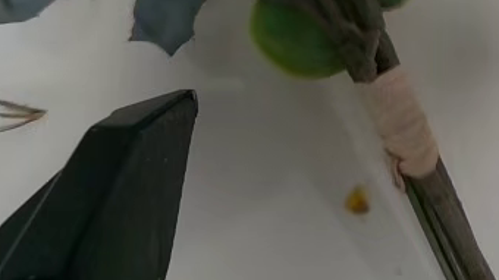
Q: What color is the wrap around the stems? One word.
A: Tan
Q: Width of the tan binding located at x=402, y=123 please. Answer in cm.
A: 1.2
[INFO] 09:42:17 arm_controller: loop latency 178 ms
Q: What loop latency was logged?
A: 178 ms
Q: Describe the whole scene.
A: A pale, plain surface fills most of the view, with a black gripper finger at the lower left. On the right, brown and green stems are bound with a tan wrap, and a round green object sits near the top. A small yellow-brown bit lies on the surface, and a dark leaf-like piece is at the upper left.
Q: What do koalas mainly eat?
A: Eucalyptus leaves
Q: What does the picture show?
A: A dark gripper finger reaches over a pale surface near brown stems wrapped with a tan band and a round green object.
